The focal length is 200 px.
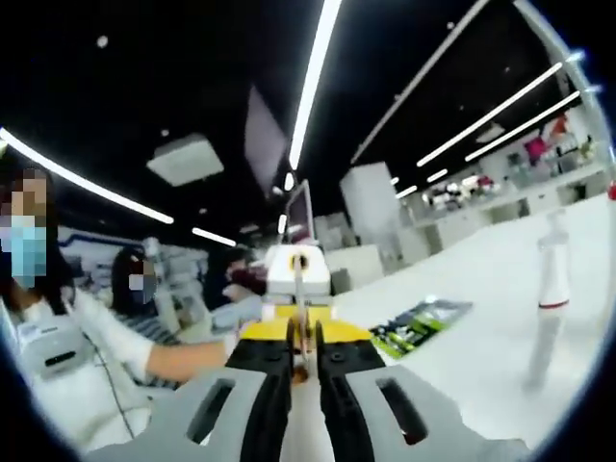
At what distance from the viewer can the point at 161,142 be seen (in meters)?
2.031

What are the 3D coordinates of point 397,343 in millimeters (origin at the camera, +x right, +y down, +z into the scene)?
(126, 157, 234)

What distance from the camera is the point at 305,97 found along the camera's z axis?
200.7 cm

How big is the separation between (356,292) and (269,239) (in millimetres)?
4496

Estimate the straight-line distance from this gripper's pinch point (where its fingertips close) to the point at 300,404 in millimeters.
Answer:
143

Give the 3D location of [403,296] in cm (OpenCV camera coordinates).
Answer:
(21.9, 15.0, 40.8)

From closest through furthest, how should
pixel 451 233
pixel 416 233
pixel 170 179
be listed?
pixel 451 233 → pixel 170 179 → pixel 416 233

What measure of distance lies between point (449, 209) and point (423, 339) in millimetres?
4946

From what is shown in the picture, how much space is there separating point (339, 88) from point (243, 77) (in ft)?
4.436

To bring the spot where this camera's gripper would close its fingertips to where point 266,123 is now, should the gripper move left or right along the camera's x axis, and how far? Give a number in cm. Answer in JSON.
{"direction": "left", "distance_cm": 17.4}

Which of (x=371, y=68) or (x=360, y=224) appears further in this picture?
(x=360, y=224)

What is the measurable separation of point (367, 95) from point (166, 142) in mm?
2980

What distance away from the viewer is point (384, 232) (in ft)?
13.911

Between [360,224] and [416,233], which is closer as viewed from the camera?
[416,233]

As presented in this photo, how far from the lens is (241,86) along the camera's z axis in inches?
70.32

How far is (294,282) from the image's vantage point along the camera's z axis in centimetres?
24.1

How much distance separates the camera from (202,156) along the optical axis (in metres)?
2.519

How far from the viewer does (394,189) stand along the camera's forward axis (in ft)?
14.655

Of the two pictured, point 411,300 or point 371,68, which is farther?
point 371,68

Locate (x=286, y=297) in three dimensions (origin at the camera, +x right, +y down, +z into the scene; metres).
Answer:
(-0.025, 0.084, 0.246)

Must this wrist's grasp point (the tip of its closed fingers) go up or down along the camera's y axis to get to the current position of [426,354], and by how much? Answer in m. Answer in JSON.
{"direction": "down", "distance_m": 0.094}

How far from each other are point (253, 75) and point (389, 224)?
12.628ft

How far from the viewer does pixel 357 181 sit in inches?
176.94

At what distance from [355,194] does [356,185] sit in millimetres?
236

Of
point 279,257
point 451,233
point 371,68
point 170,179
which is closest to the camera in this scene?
point 279,257

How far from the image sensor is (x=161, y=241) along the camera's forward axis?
4.213 m

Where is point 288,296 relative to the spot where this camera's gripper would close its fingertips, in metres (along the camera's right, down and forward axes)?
(-0.034, 0.028, 0.119)
